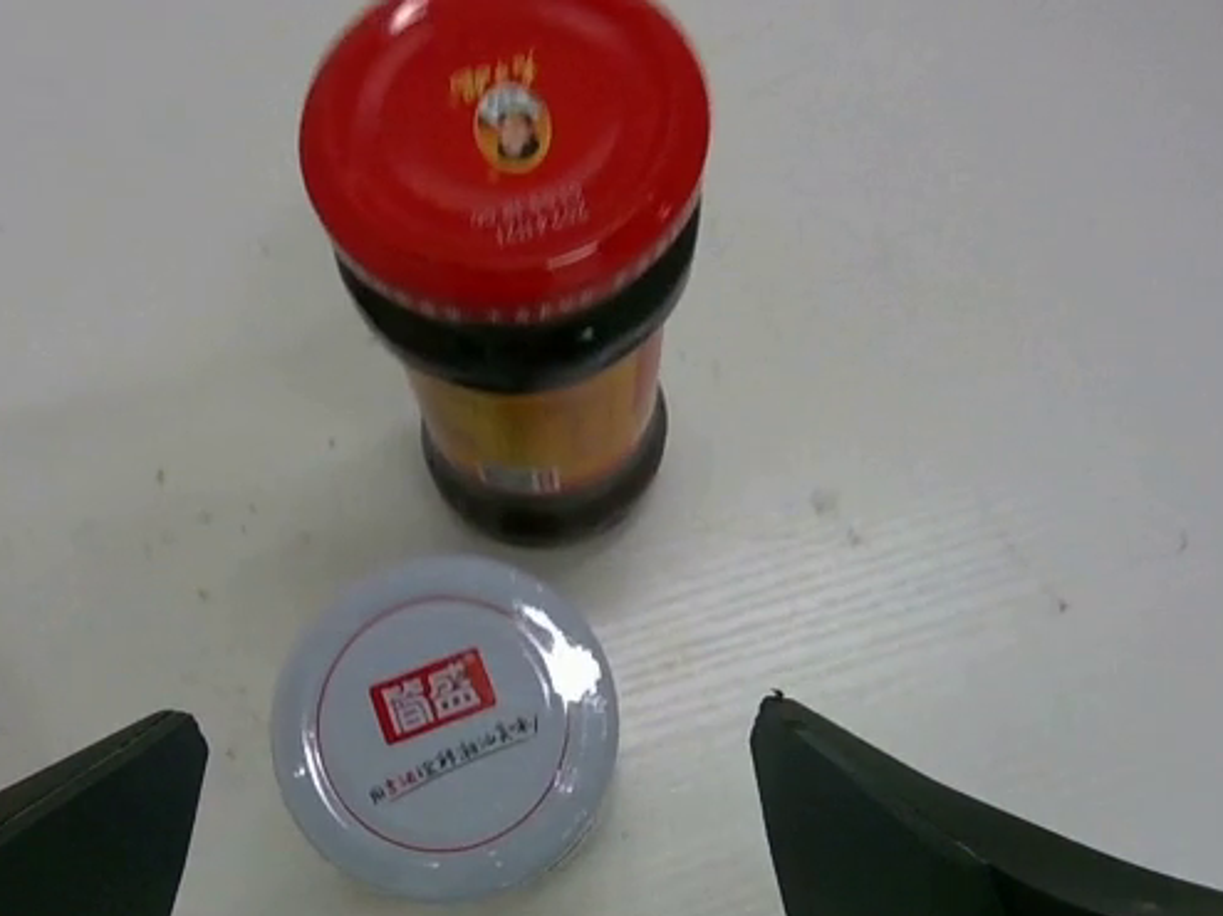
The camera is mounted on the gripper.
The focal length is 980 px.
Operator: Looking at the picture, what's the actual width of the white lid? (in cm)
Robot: 6.2 centimetres
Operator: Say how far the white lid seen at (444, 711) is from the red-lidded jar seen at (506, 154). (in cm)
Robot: 9.2 centimetres
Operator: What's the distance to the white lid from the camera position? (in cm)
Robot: 17.3 centimetres
